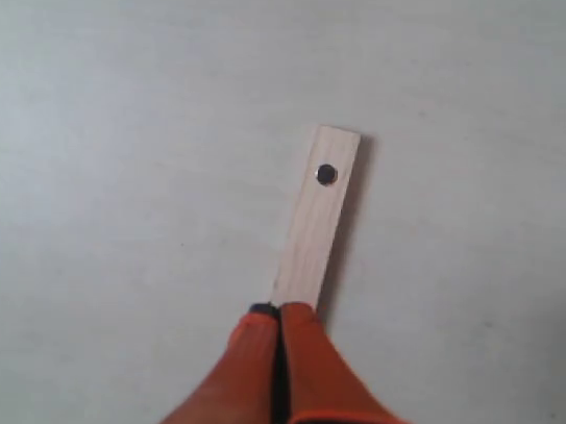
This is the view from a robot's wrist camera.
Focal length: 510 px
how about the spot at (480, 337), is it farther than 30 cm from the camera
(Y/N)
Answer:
N
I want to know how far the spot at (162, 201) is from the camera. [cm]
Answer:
20.6 cm
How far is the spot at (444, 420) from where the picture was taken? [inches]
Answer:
7.7 in
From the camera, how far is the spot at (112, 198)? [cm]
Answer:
21.0 cm
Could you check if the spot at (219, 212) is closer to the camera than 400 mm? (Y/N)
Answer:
Y
